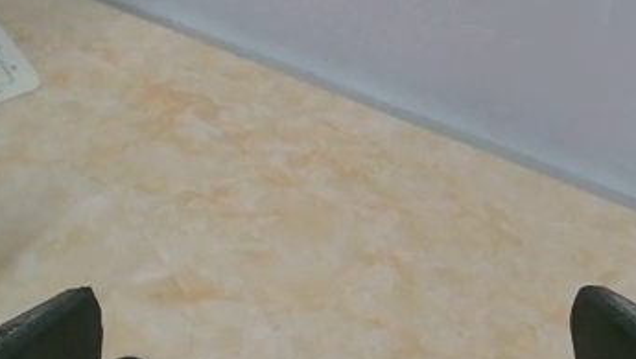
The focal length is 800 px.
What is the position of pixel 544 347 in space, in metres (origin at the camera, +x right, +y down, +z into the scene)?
(0.156, 0.115, 0.537)

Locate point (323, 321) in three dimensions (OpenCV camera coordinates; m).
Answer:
(0.004, 0.098, 0.546)

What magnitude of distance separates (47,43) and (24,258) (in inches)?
10.35

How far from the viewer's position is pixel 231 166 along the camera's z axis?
0.651m

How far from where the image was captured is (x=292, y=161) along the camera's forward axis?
658 millimetres

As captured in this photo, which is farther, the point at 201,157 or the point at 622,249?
the point at 201,157

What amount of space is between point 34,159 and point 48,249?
3.90 inches

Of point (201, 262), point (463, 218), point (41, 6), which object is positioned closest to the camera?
point (201, 262)

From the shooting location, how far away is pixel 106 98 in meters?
0.704

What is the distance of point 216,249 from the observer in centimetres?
58.8

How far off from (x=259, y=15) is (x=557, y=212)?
0.333 m

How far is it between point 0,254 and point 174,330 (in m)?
0.143

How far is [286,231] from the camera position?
1.977ft

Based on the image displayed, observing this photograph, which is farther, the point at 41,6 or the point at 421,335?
the point at 41,6

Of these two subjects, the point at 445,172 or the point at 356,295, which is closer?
the point at 356,295

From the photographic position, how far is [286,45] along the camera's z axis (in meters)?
0.763

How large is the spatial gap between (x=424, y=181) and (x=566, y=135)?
0.425 ft

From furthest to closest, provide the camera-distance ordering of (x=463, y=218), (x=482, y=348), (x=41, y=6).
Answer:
1. (x=41, y=6)
2. (x=463, y=218)
3. (x=482, y=348)

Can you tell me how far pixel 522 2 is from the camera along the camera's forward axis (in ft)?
2.013

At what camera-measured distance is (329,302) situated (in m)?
0.557

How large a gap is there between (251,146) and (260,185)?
45 mm

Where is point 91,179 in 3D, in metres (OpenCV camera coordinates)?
(-0.177, 0.000, 0.634)

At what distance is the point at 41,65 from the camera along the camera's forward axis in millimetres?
733
